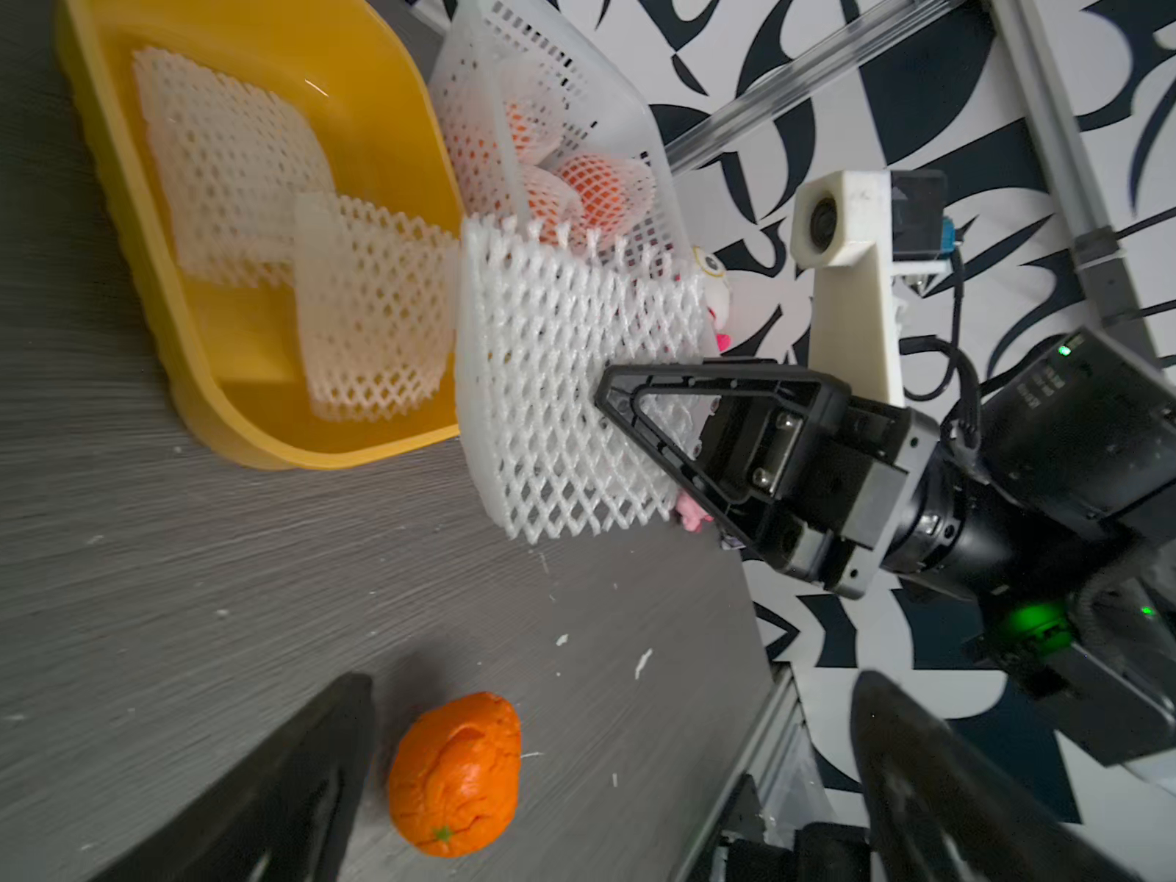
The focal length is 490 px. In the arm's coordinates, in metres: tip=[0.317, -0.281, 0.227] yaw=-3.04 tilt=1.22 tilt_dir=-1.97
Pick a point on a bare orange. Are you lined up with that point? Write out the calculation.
Bare orange: at (456, 772)
Where the gripper would land if lowered straight down: (208, 709)
Gap right in the picture: about 0.090 m
Gap up in the picture: about -0.025 m
Picture right, in the arm's axes = (cos(yaw), sin(yaw)) = (cos(-3.04), sin(-3.04)) = (-0.995, -0.101)
Picture up, in the arm's axes = (-sin(yaw), cos(yaw)) = (0.101, -0.995)
Move = gap right * picture right + gap up * picture up = 0.090 * (-0.995, -0.101) + (-0.025) * (0.101, -0.995) = (-0.092, 0.016) m
New position = tip + move = (0.317, -0.281) + (-0.092, 0.016) = (0.225, -0.265) m
Length of the move = sqrt((-0.092)^2 + 0.016^2) = 0.093 m
Lined up (within 0.02 m)? 0.093 >= 0.02, so no
